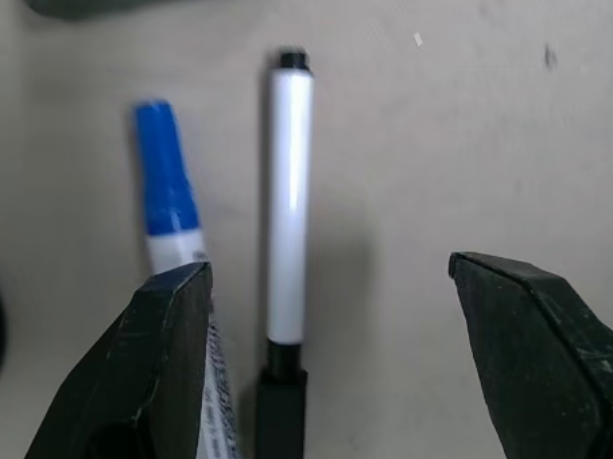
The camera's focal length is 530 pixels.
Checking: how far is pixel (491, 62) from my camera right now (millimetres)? 128 mm
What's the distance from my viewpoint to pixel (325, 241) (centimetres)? 13.6 cm
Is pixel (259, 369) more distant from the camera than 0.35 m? No
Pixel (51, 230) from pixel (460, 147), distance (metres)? 0.108 m
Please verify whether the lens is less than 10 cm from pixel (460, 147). No
